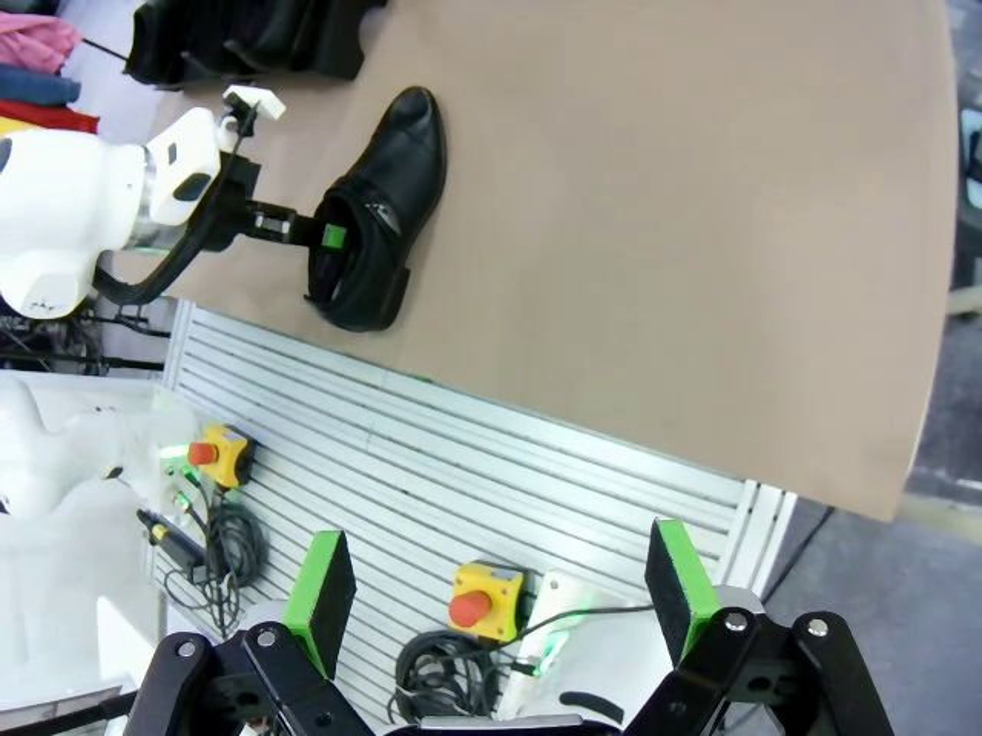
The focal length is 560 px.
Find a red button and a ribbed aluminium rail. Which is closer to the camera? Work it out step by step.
Red button: at (468, 606), depth: about 57.6 cm
Ribbed aluminium rail: at (438, 479), depth: about 70.1 cm
Comparison: 57.6 < 70.1
Answer: red button
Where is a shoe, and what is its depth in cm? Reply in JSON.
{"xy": [376, 207], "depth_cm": 50.4}
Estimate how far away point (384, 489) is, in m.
0.74
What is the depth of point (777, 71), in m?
0.42
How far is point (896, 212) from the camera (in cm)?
37.4
